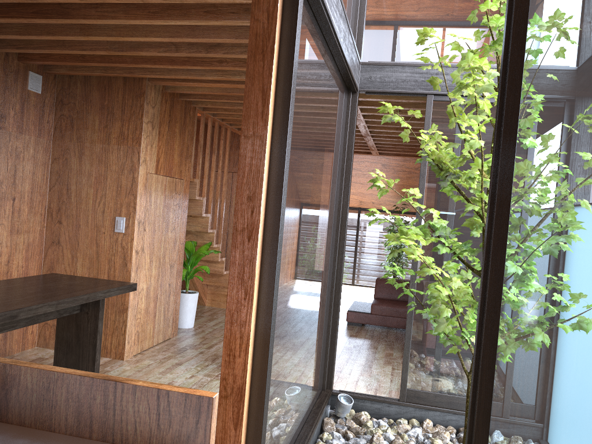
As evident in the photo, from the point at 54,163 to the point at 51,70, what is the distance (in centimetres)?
76

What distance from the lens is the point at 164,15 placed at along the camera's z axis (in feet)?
9.01

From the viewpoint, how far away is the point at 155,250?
4565mm

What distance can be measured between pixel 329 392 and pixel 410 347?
0.69 m

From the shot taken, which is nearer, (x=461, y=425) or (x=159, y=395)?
(x=159, y=395)

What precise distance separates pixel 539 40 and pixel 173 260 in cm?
395

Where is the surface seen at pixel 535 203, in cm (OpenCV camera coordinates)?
(75, -7, 167)

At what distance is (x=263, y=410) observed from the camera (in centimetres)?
187

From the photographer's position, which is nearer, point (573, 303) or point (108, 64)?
point (573, 303)

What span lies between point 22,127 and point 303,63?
2.77 metres

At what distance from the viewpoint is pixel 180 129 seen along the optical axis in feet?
15.8

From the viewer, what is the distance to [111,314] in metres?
4.23

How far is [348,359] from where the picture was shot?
15.8 feet

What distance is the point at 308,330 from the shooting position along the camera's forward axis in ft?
10.0

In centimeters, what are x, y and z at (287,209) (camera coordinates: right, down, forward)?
(-8, -7, 225)

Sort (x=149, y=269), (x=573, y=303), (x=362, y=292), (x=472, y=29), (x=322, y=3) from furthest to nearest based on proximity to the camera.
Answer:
1. (x=362, y=292)
2. (x=149, y=269)
3. (x=472, y=29)
4. (x=322, y=3)
5. (x=573, y=303)

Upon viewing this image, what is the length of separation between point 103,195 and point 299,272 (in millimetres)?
2343

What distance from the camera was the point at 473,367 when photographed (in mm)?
1744

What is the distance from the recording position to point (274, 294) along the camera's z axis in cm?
187

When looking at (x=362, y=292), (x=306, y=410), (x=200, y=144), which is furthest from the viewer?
(x=362, y=292)

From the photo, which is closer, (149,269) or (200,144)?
(149,269)

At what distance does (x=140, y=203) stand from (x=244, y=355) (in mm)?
2729

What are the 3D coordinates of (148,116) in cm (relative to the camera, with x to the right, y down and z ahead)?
(-129, -90, 423)
